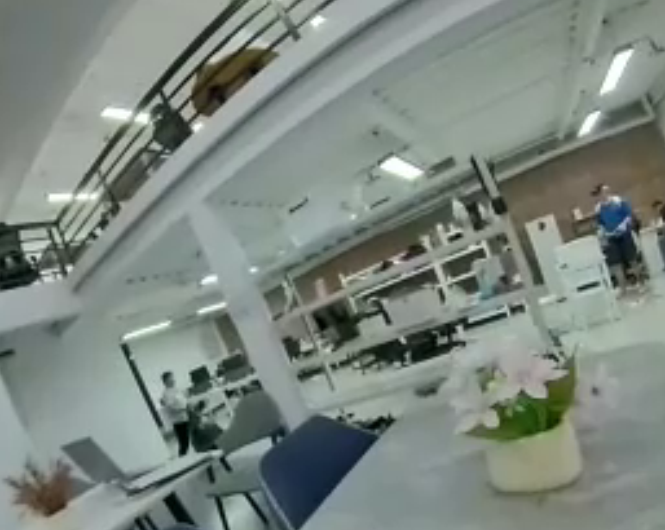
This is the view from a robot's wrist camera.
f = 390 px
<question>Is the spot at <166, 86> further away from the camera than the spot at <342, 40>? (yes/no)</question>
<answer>Yes.</answer>
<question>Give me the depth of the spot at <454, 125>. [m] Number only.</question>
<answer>4.75</answer>
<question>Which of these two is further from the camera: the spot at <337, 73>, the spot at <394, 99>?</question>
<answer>spot at <394, 99></answer>
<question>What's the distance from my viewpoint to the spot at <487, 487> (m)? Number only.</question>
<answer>0.49</answer>
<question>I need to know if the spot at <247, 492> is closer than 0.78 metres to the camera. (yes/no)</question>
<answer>No.</answer>
